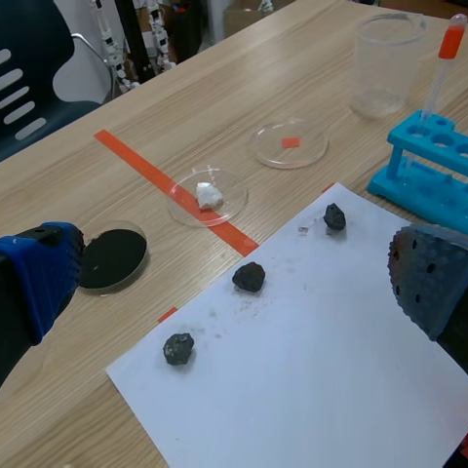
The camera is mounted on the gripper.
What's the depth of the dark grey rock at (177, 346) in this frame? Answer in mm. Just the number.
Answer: 303
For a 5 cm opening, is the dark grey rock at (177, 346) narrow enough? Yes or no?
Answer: yes
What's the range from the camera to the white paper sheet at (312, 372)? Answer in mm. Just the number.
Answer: 289
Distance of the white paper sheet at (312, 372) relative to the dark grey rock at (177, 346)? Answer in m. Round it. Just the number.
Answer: 0.10
